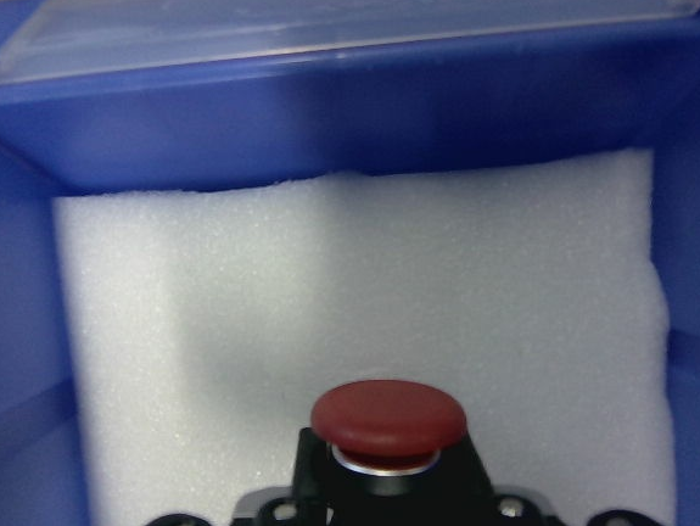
Q: Please tell me the depth of point (126,39) as seen from the camera. (Unit: metres) Reply in plain English.
A: It's about 0.127 m away.
Q: Please tell me the depth of point (38,26) as seen from the camera. (Unit: metres) Reply in plain English.
A: It's about 0.132 m away.
Q: Please tell me the depth of point (224,451) as seen from the camera. (Unit: metres) Reply in plain English.
A: It's about 0.166 m away.
Q: Please tell me the depth of point (440,399) as seen from the camera. (Unit: metres) Reply in plain English.
A: It's about 0.141 m away.
Q: Please tell me the depth of point (60,199) as seen from the camera. (Unit: metres) Reply in plain English.
A: It's about 0.161 m away.
Q: Please tell me the depth of point (156,14) as seen from the camera. (Unit: metres) Reply in plain English.
A: It's about 0.131 m away.
